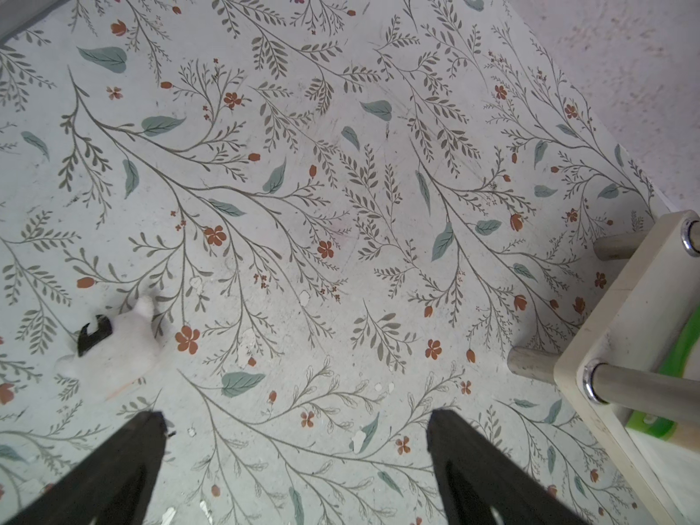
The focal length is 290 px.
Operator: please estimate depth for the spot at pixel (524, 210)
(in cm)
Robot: ~32.3cm.
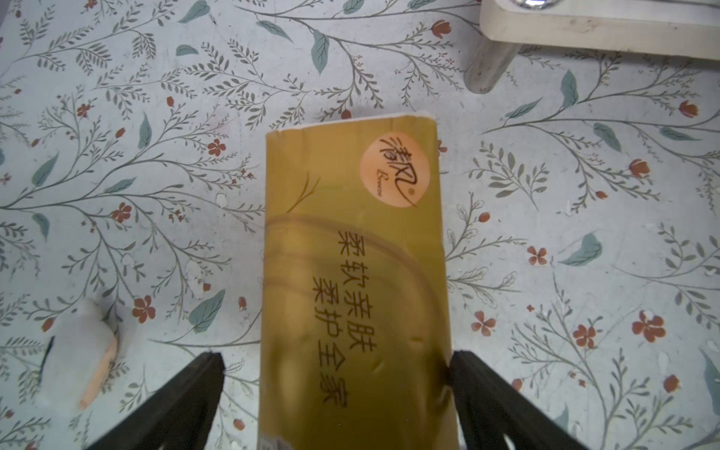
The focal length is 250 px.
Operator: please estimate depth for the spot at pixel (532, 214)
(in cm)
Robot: ~16.4cm.
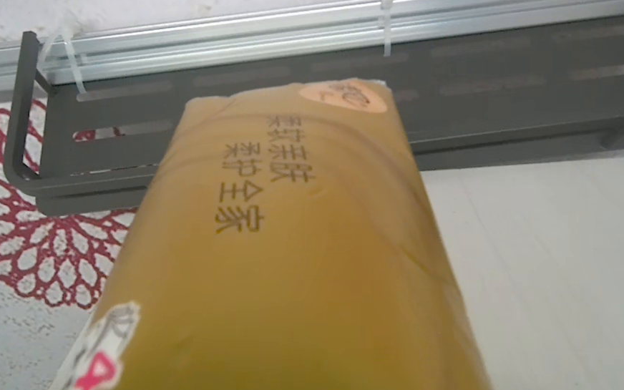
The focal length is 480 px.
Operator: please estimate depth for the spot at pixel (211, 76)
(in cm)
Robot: ~35.7cm.
